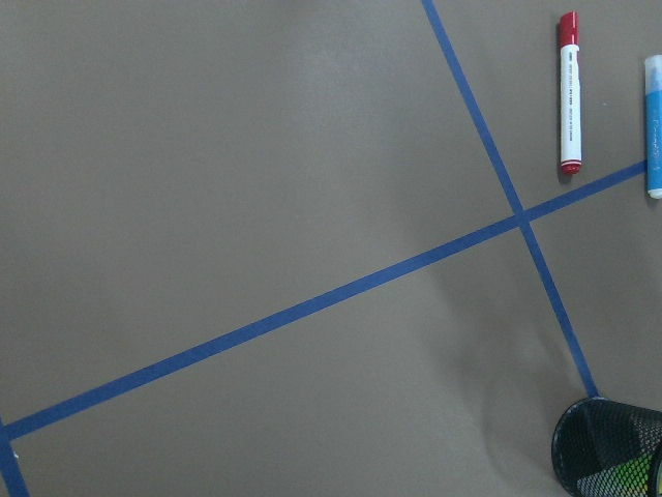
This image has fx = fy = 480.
Query: Need depth of the point at (133,358) from the camera. No need to be exact. Say it as you would aloud.
Result: thirty-two centimetres
Query: the point at (530,29) vs the point at (267,117), which is further away
Result: the point at (530,29)
Query: At what distance from the camera does the point at (528,97) appear? No need to be exact. Say it as you would aloud.
Result: forty-one centimetres
Query: Give me the depth of the point at (261,427). No need to be exact. Say it as you would aloud.
Result: thirty-three centimetres
Query: How far away does the point at (374,44) sit from the point where this was shot? No need to be exact. Say it as you would aloud.
Result: thirty-nine centimetres
Query: How far away does the point at (355,276) sit from the point where this was shot? No need to be exact. Say it as you would aloud.
Result: thirty-six centimetres
Query: I'd like to know the distance between the point at (355,276) and the point at (374,44). No need to be exact. Say it as you would aloud.
Result: nineteen centimetres
